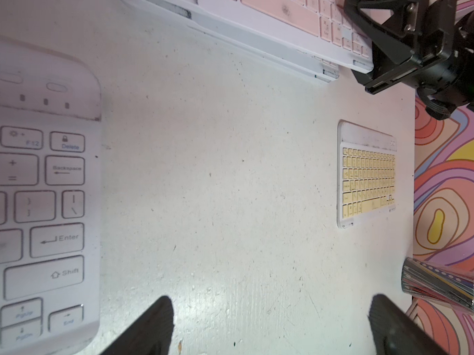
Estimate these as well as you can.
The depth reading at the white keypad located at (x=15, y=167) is 112 mm.
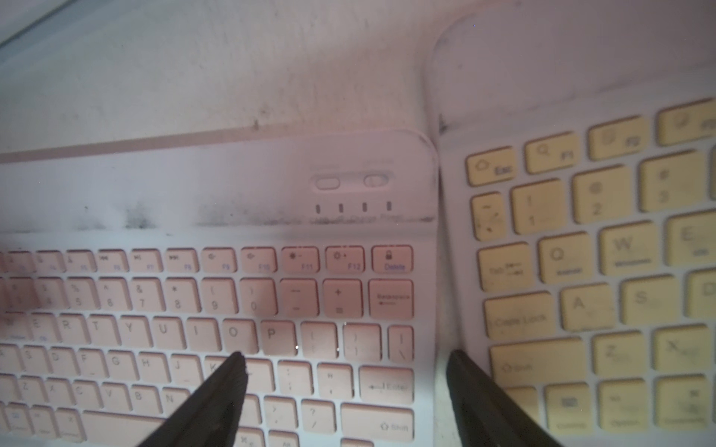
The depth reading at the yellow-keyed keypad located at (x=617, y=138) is 76 mm.
